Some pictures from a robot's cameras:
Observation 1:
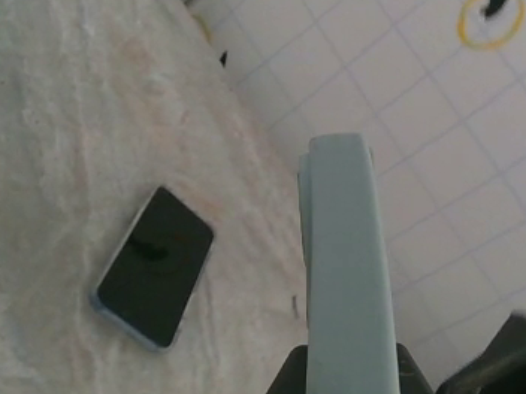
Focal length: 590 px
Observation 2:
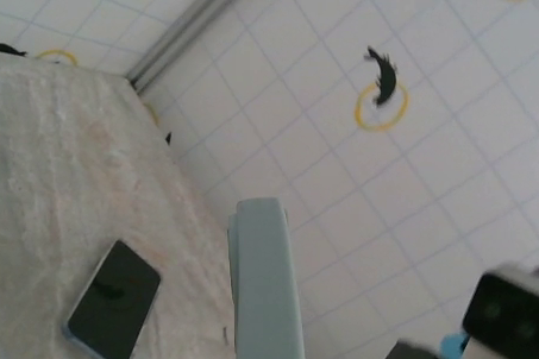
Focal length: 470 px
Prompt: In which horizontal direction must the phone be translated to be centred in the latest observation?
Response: Right.

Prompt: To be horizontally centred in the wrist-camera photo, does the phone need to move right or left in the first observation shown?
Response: Right.

